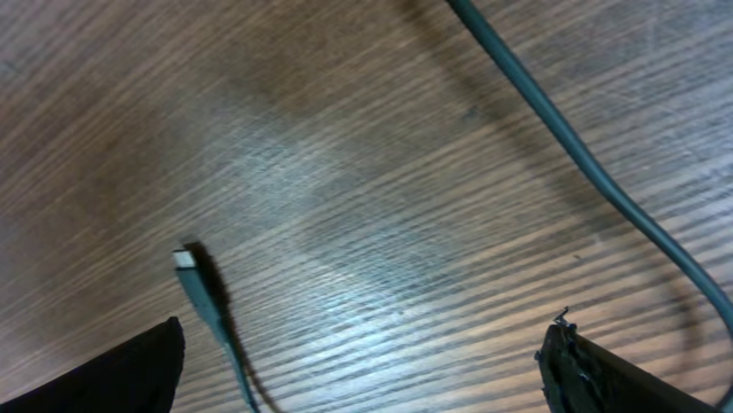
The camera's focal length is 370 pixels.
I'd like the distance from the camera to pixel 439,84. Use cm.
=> 10.0 cm
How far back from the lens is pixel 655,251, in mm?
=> 105 mm
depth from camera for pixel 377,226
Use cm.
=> 12.0 cm
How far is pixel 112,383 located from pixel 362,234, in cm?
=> 7.5 cm
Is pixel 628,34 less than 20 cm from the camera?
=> Yes
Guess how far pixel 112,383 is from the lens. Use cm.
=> 6.8 cm
